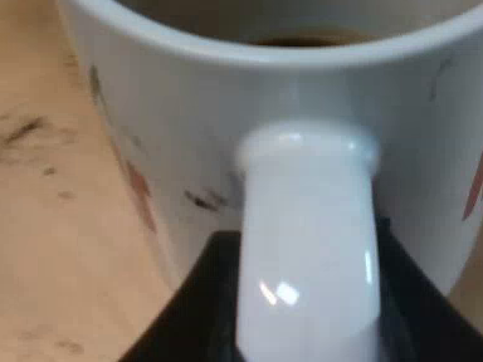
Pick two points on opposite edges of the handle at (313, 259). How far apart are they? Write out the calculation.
Actual size: about 1.5 cm
Edge pixels: (240, 259), (376, 259)
Size in the image = 376 - 240 = 136 px
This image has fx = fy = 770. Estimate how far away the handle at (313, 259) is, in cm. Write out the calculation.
Distance = focal length * actual size / size in the image = 770 * 1.5 / 136 = 8.5 cm
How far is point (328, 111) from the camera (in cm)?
9.7
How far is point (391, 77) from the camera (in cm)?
9.5
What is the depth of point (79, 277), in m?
0.291
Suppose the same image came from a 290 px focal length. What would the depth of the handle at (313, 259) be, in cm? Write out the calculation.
Distance = focal length * actual size / size in the image = 290 * 1.5 / 136 = 3.2 cm
